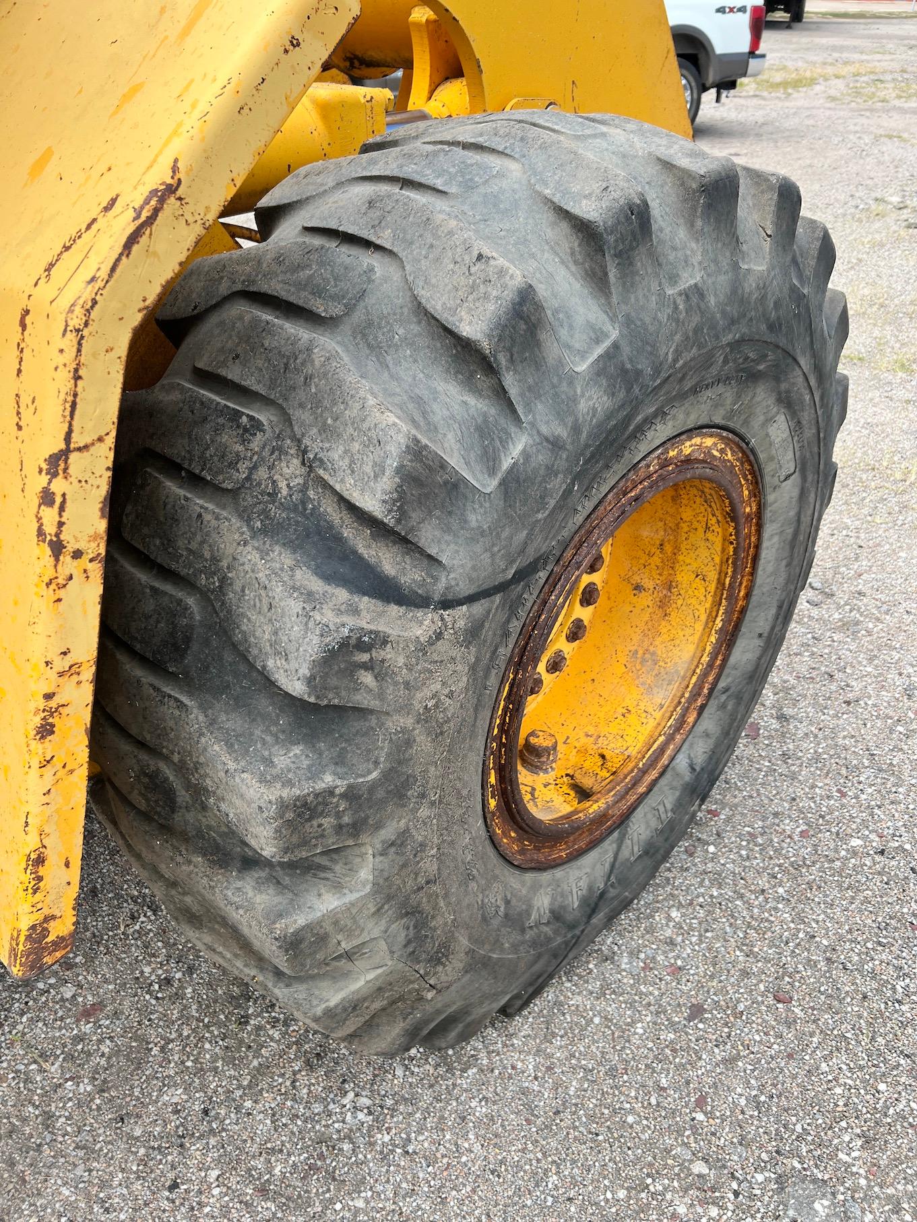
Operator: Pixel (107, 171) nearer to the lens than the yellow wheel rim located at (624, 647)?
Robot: Yep.
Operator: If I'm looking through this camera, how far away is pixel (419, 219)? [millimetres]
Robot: 1741 millimetres.
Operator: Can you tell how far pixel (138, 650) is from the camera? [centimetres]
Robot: 176.4 centimetres.
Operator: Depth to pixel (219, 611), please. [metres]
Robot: 1.706 metres.
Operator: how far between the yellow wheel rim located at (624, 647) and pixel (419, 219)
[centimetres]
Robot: 90.4 centimetres.
